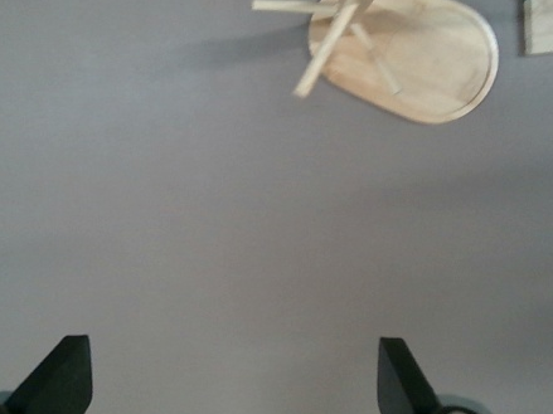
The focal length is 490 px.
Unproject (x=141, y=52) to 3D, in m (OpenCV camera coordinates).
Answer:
(-0.164, -0.188, 0.579)

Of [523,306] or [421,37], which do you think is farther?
[523,306]

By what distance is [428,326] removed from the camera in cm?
63.7

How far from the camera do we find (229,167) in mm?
605

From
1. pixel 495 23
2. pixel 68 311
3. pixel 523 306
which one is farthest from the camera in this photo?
pixel 68 311

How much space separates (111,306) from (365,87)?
0.44 m

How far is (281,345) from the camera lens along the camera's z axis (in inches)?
25.83

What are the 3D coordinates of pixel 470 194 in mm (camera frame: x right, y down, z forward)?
(234, -16, 594)

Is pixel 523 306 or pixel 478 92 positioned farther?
pixel 523 306

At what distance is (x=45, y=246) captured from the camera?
25.37 inches

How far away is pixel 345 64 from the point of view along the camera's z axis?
0.56 m

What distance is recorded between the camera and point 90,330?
669mm

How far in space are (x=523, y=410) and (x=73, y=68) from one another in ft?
2.38

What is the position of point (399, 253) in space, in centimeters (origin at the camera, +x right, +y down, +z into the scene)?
(15.4, 5.8, 61.7)

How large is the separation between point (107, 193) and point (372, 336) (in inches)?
15.31

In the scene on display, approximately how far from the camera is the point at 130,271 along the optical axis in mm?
645

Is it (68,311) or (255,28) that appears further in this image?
(68,311)

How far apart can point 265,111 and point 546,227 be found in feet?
1.21

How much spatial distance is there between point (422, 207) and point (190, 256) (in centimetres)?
29.8

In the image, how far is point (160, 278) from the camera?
2.115 feet

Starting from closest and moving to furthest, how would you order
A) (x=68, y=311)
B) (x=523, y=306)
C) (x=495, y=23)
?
1. (x=495, y=23)
2. (x=523, y=306)
3. (x=68, y=311)

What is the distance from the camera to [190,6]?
1.849 ft

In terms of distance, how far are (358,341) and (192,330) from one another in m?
0.22
